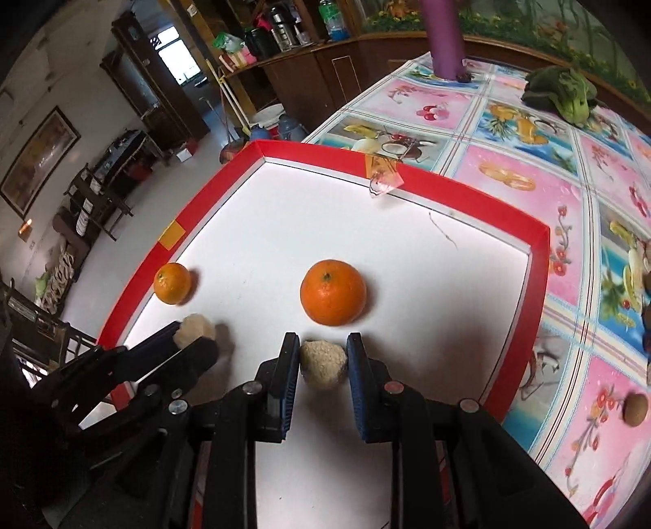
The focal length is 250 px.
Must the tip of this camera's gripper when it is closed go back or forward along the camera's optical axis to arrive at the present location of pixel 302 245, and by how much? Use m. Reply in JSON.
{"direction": "forward", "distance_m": 0.036}

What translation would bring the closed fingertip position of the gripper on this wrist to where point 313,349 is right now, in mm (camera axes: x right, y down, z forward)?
(-5, -1, -15)

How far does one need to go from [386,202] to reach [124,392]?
0.803 feet

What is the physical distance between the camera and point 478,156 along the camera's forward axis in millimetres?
171

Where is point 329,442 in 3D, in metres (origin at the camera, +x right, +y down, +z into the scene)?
(0.004, 0.081, 0.102)

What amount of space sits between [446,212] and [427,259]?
3.9 centimetres

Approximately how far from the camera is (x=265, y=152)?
0.724 feet

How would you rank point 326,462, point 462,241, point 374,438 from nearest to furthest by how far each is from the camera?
point 374,438
point 326,462
point 462,241

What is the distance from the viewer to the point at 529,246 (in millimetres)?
115

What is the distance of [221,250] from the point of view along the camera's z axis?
186mm

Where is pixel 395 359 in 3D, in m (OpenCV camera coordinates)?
(0.036, 0.042, 0.115)

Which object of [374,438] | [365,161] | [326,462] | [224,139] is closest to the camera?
[374,438]

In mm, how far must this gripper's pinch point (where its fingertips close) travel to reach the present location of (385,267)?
56

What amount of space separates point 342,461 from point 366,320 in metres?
0.074

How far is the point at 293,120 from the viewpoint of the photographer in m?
1.278

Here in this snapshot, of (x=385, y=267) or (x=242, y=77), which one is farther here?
(x=242, y=77)

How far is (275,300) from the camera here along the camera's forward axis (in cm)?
15.0

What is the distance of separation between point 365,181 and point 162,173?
11.202 feet

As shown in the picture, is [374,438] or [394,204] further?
[394,204]

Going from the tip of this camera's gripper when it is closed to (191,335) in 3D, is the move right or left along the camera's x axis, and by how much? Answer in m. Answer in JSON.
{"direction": "left", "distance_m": 0.076}

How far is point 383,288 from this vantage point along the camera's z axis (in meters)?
0.135

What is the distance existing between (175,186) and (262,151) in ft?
8.317

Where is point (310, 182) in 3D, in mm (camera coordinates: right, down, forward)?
(-10, -76, 196)

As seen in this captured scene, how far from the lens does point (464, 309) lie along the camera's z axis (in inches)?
4.59

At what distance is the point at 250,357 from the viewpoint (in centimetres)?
13.6

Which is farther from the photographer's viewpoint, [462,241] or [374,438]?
[462,241]

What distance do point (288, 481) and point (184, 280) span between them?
5.77 inches
